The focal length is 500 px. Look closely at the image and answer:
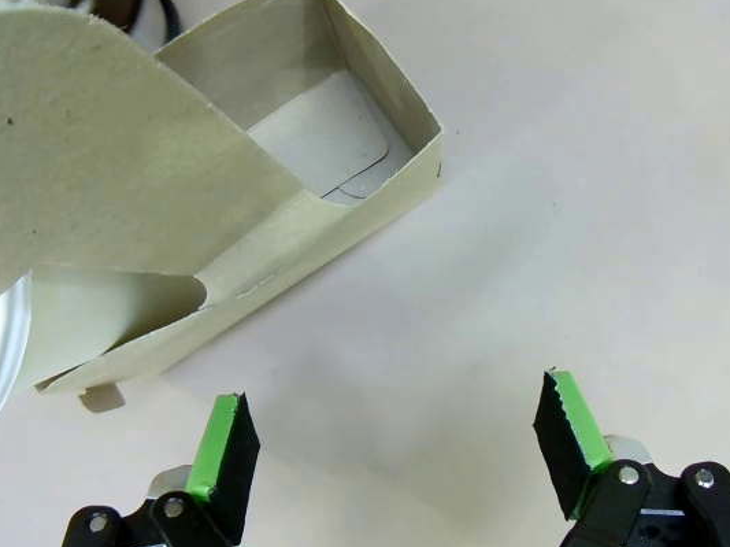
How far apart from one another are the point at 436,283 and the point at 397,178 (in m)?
0.075

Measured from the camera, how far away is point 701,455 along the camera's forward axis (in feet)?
0.691

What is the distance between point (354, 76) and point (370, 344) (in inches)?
5.49

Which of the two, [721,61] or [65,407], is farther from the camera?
[65,407]

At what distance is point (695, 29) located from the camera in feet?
0.736

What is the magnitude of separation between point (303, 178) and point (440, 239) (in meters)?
0.076

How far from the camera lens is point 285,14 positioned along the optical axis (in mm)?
183

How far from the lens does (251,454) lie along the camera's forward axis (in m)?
0.126

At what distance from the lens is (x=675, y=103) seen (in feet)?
0.737

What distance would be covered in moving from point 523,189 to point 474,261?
44 millimetres

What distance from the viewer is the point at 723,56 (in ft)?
0.724

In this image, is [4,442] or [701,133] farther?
[4,442]

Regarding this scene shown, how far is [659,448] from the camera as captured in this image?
215 millimetres

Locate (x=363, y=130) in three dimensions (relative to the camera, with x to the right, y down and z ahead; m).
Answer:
(-0.001, -0.073, 0.247)

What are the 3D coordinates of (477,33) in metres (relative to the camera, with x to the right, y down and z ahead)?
(0.061, -0.130, 0.243)

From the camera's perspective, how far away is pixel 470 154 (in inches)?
9.42
